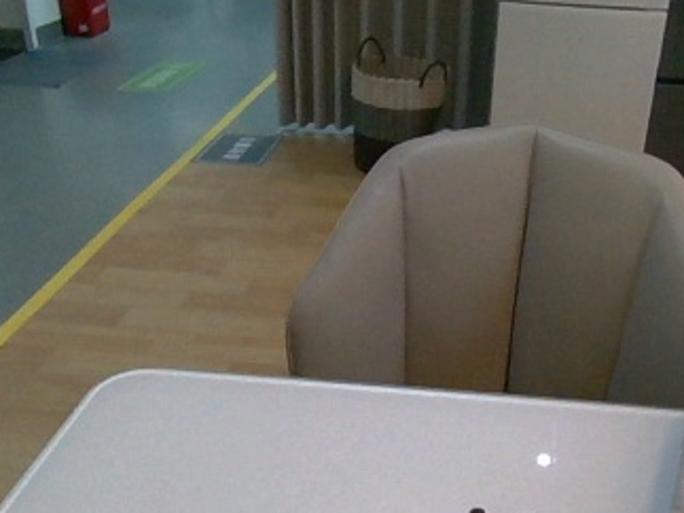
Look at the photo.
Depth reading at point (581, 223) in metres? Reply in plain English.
From the look of it, point (581, 223) is 0.874 metres from the camera.
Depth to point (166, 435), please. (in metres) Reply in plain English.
From the viewpoint of this photo, point (166, 435) is 0.725 metres away.
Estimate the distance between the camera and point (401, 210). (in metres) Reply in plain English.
Along the camera's viewing axis, point (401, 210) is 0.879 metres out.
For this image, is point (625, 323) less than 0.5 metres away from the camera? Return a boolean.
False
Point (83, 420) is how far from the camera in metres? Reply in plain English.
Seen from the camera, point (83, 420) lies at a depth of 0.749 metres.
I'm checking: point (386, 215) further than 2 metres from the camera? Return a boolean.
False
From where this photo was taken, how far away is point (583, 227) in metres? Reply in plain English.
From where the picture was taken, point (583, 227) is about 0.874 metres away.
